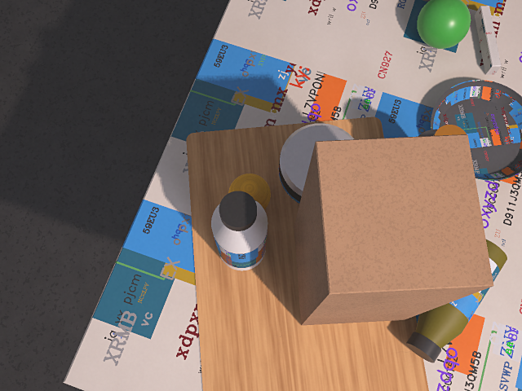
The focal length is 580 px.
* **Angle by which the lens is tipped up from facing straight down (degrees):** 17°
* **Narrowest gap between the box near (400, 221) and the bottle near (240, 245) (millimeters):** 30 mm
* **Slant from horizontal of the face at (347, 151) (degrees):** 0°
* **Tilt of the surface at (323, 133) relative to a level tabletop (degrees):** 0°
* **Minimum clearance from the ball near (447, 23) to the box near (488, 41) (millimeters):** 21 mm
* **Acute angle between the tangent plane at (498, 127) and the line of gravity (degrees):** 90°
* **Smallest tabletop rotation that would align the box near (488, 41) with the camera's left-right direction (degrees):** 87°
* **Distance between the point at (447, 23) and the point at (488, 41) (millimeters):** 63 mm
